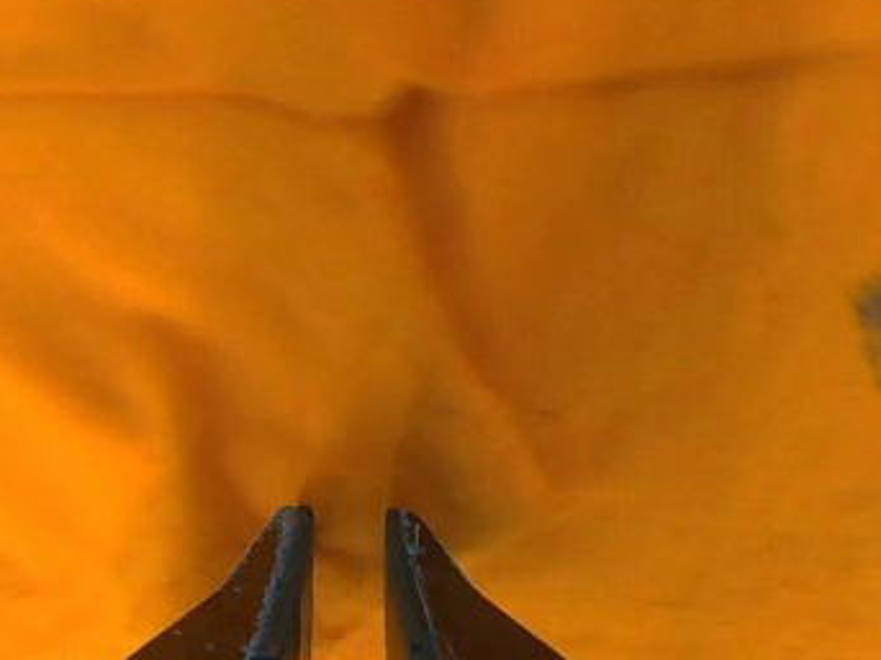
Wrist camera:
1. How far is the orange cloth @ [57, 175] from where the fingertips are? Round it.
0.07m.
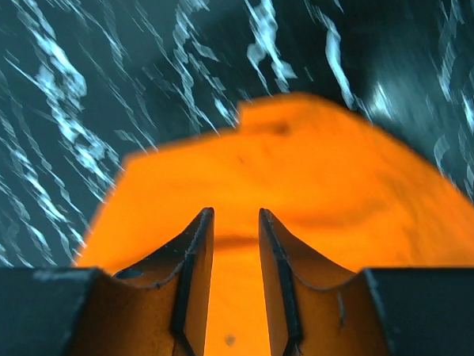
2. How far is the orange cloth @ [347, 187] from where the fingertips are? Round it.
0.12m.
